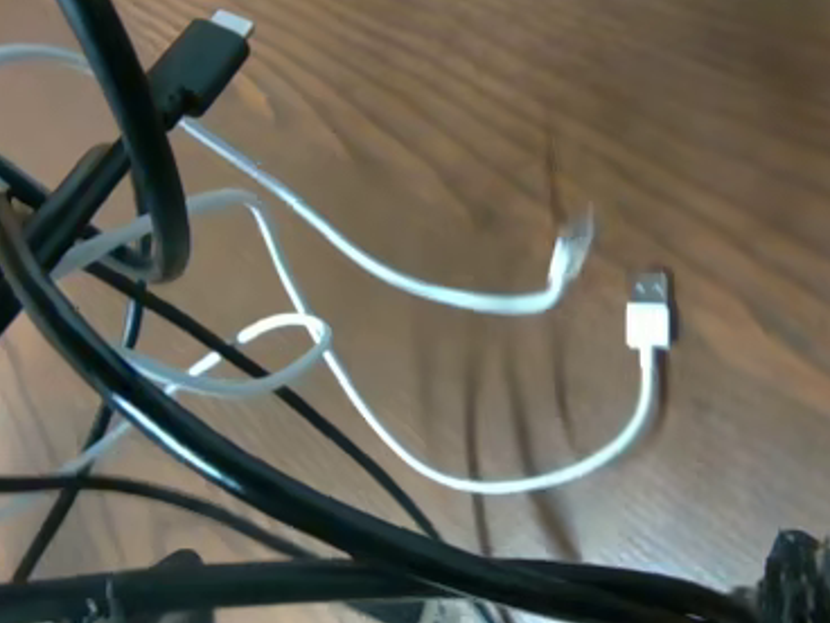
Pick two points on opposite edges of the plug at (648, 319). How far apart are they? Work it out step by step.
Physical size ≈ 2.8 cm
Endpoints: (648, 271), (648, 348)
Apparent size = 348 − 271 = 77 px
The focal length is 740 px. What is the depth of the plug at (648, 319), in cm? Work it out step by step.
Depth = focal length × physical size / apparent size = 740 × 2.8 / 77 = 26.9 cm
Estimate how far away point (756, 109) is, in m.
0.249
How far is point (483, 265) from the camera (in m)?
0.301
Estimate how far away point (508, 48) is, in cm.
31.8
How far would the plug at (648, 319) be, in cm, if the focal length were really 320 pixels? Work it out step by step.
Depth = focal length × physical size / apparent size = 320 × 2.8 / 77 = 11.6 cm
